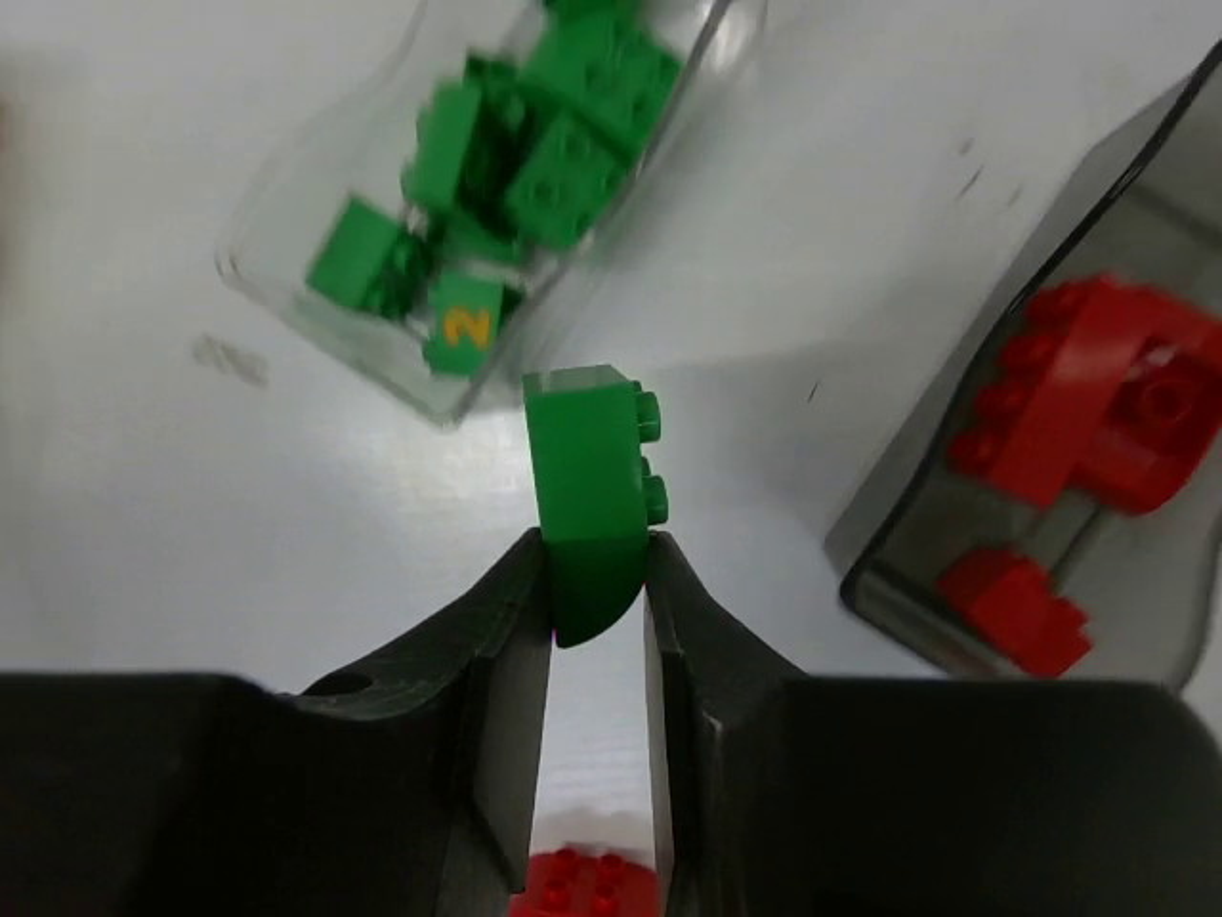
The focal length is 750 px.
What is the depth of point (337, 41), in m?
0.257
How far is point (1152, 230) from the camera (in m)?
0.228
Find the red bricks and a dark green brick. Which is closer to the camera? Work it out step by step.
Red bricks: pixel (1089, 383), depth ≈ 20.4 cm
Dark green brick: pixel (589, 478), depth ≈ 13.2 cm
Compare the depths: 13.2 < 20.4
Closer: dark green brick
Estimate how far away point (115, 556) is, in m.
0.278
